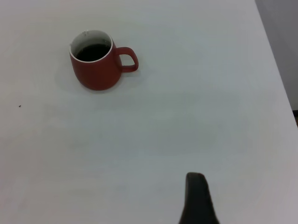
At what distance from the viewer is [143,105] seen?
0.559 m

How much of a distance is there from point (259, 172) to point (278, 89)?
7.30 inches

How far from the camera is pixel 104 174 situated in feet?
1.609

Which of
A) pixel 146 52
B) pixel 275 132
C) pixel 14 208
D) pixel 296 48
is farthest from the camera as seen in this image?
pixel 296 48

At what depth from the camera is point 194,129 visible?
1.749 feet

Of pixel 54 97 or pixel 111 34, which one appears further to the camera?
pixel 111 34

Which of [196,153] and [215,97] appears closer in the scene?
[196,153]

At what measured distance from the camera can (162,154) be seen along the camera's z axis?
0.508 m

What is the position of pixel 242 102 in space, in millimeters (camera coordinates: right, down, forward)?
(189, -24, 562)

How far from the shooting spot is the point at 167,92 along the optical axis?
0.574 m

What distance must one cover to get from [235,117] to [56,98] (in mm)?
353

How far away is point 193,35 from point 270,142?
0.292 meters

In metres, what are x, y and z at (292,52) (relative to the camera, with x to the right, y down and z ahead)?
(0.478, -0.202, 0.935)

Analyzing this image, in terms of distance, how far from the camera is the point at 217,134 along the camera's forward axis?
1.731 feet

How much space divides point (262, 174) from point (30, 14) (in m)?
0.618

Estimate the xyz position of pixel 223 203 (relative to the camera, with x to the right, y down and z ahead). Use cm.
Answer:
(12.5, 14.5, 46.6)

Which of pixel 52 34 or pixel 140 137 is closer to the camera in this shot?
pixel 140 137

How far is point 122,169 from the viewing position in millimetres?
494

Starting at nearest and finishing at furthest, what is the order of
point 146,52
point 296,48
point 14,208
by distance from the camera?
1. point 14,208
2. point 146,52
3. point 296,48

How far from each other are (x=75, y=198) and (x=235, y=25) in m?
0.512

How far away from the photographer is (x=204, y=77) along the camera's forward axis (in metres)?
0.593

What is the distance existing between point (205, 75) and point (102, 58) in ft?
0.736

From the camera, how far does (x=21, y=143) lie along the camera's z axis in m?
0.519
